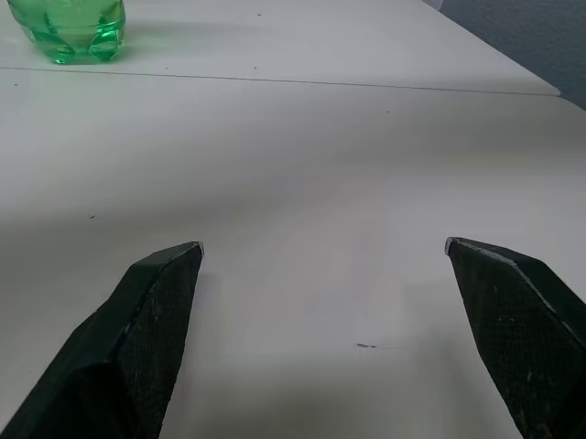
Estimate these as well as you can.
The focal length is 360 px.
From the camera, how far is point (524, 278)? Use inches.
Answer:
2.8 in.
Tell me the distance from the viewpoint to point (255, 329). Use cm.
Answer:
11.2 cm.
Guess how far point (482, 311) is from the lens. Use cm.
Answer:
8.5 cm.
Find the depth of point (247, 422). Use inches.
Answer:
3.6 in.
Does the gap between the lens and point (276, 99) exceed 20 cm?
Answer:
Yes.
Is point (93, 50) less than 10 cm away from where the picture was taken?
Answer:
No.
